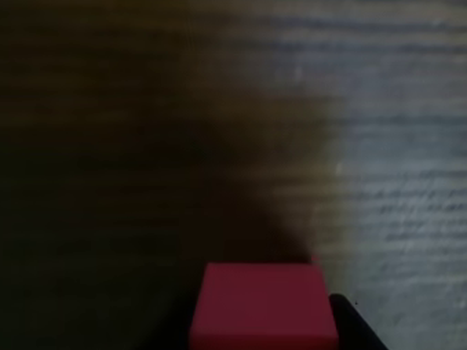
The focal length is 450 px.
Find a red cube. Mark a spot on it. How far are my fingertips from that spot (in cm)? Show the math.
Where the fingertips would meet: at (258, 322), depth ~ 9.6 cm
Red cube: at (262, 341), depth ~ 7.6 cm
Ahead = object depth - fingertip depth = 7.6 - 9.6 = -2.0 cm
Right of the fingertips ~ 0.1 cm
Down from the fingertips ~ -0.4 cm
Straight-line distance = sqrt(ahead**2 + right**2 + down**2) = sqrt((-2.0)**2 + 0.1**2 + (-0.4)**2) = 2.0 cm
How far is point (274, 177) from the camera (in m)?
0.099
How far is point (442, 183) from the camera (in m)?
0.104
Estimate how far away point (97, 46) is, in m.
0.089
